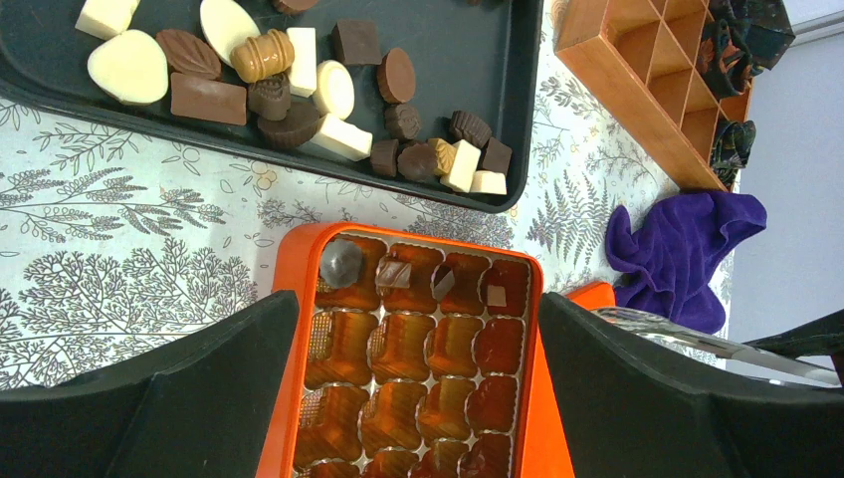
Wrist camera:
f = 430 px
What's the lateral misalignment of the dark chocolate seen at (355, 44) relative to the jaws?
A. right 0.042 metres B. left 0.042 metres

B

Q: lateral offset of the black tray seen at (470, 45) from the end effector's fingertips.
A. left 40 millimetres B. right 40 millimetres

B

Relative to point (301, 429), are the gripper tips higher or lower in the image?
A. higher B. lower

A

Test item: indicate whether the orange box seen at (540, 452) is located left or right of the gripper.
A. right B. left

A

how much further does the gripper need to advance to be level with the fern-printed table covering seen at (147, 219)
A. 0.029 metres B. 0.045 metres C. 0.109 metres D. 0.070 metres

D

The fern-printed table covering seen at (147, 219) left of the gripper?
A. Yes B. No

A

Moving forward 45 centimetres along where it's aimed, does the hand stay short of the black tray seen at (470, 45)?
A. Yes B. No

B

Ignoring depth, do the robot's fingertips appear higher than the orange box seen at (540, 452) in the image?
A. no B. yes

B

